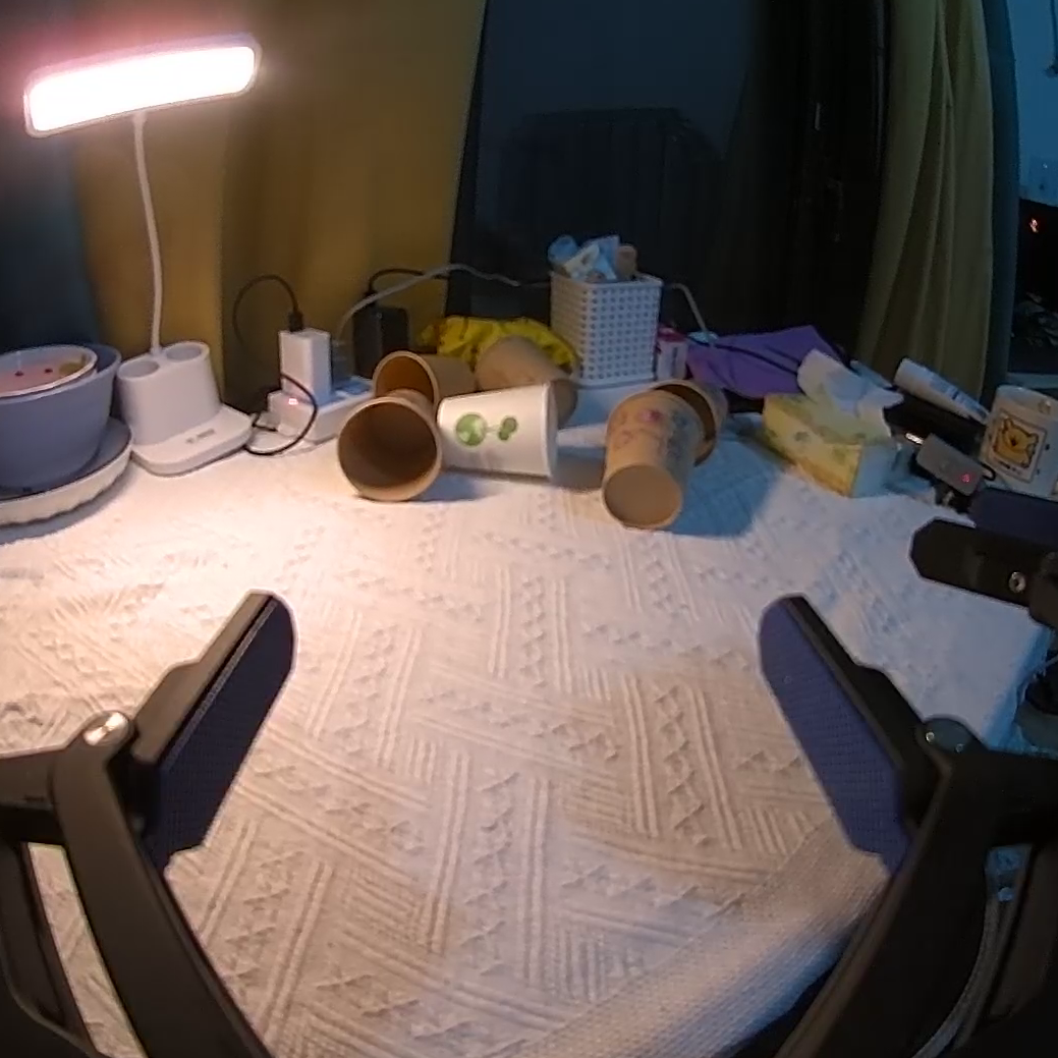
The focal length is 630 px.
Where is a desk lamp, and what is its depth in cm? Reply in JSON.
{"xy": [171, 407], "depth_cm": 45.7}
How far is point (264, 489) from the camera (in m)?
0.429
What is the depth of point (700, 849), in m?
0.189
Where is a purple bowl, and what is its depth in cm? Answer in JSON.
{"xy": [36, 440], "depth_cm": 33.5}
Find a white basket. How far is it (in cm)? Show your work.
Pixel: (607, 320)
Edge pixels: (552, 328), (656, 329)
Apparent span = sqrt((656 - 552)^2 + (329 - 328)^2) = 104 px
True span ≈ 11.6 cm
Distance = focal length * true span / apparent span = 630 * 11.6 / 104 = 70.3 cm
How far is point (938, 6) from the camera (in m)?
0.796
